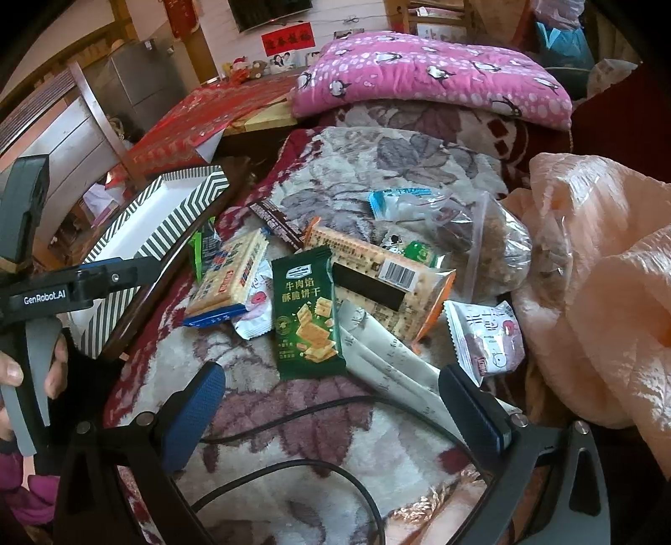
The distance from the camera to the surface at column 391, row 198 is 25.1 centimetres.
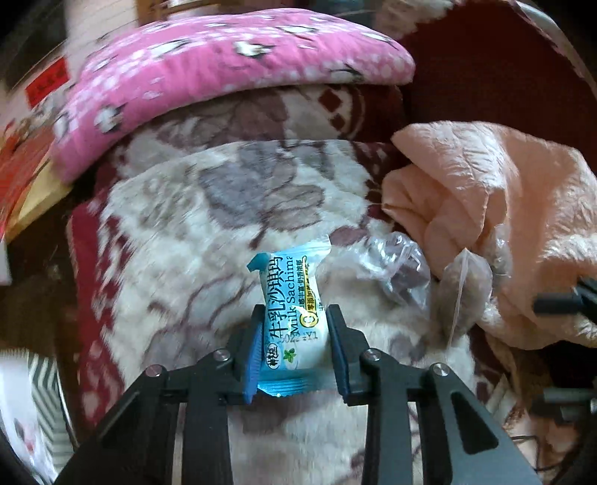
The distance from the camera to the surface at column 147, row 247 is 16.8 centimetres.
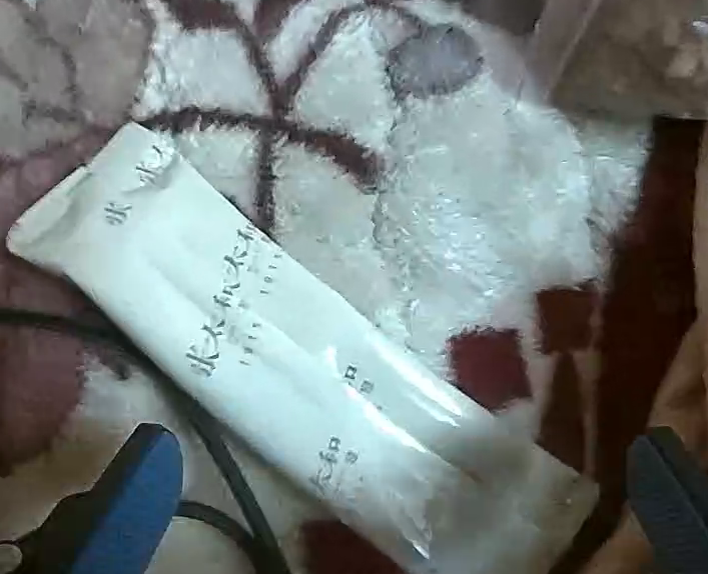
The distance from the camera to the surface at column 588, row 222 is 15.5 centimetres.
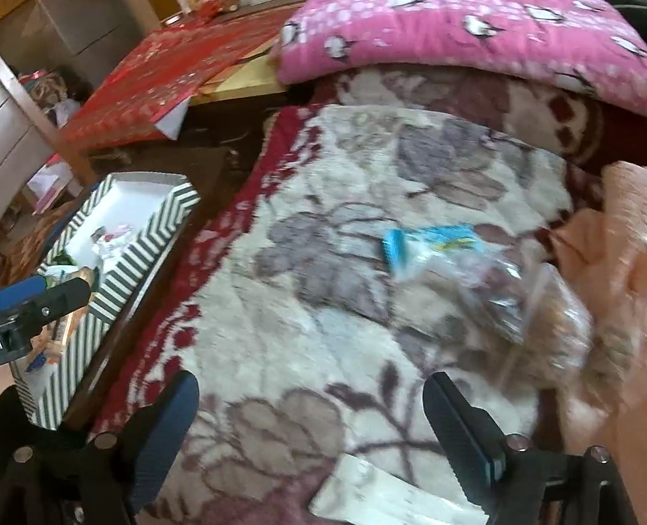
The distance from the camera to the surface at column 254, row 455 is 19.3 centimetres.
